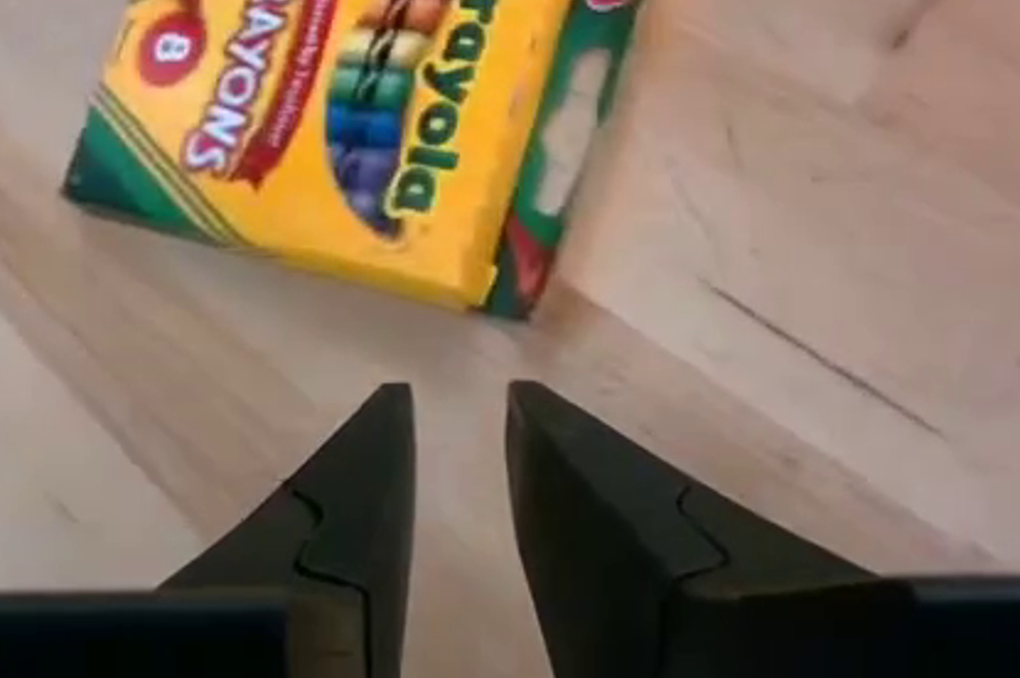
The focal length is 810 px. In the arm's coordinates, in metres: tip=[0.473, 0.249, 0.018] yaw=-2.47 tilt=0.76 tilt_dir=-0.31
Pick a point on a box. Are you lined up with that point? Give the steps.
Box: pixel (362, 99)
Spot straight below the gripper: (531, 441)
Offset right in the image ≈ -0.026 m
Offset up in the image ≈ 0.062 m
Image right, in the arm's axes = (cos(yaw), sin(yaw)) = (cos(-2.47), sin(-2.47)) = (-0.783, -0.622)
Image up, in the arm's axes = (-sin(yaw), cos(yaw)) = (0.622, -0.783)
Move = offset right × image right + offset up × image up = -0.026 × (-0.783, -0.622) + 0.062 × (0.622, -0.783) = (0.059, -0.032) m
Goal = tip + move = (0.473, 0.249) + (0.059, -0.032) = (0.532, 0.217) m
Length of the move = √(0.059² + (-0.032)²) = 0.067 m
Lined up (within 0.02 m)? 0.067 ≥ 0.02, so no
